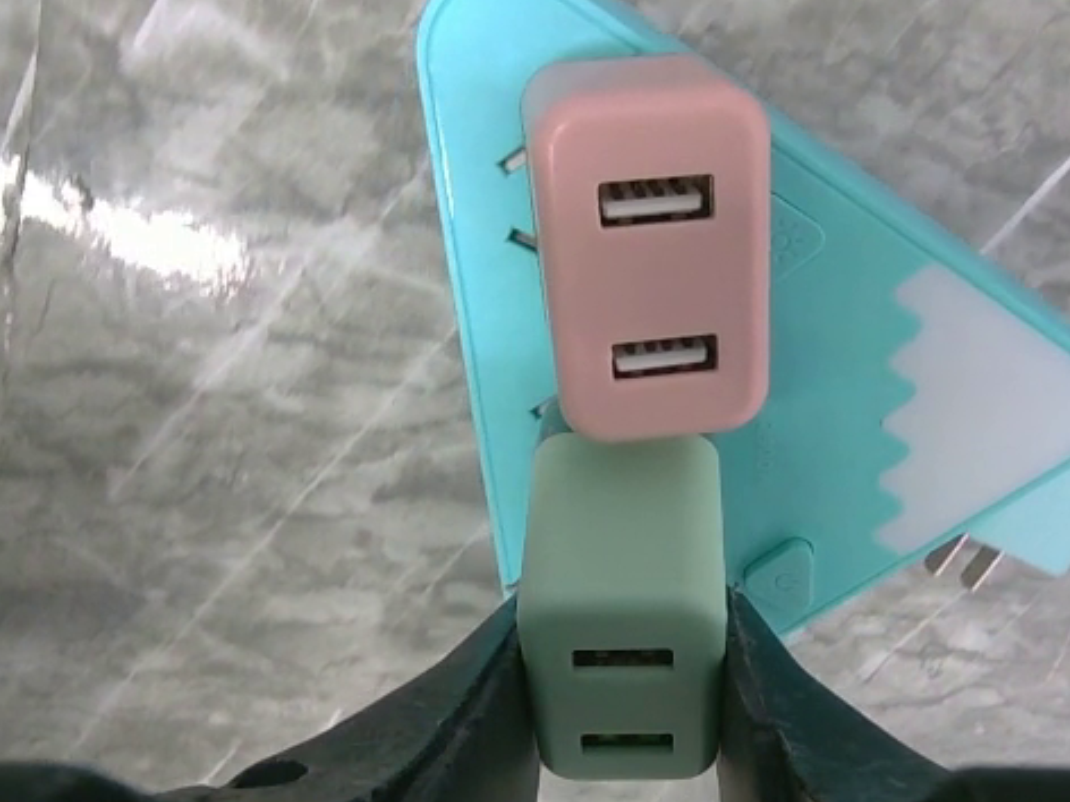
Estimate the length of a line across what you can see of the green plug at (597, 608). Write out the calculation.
Actual size ≈ 2.5 cm
Opposite edges: (517, 608), (726, 608)
Apparent size = 726 − 517 = 209 px
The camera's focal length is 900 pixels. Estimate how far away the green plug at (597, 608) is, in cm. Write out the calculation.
Depth = focal length × actual size / apparent size = 900 × 2.5 / 209 = 10.8 cm
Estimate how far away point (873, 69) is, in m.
0.172
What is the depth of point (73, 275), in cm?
16.0
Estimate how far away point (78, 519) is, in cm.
18.2
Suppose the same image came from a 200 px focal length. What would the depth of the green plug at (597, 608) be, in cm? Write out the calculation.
Depth = focal length × actual size / apparent size = 200 × 2.5 / 209 = 2.4 cm
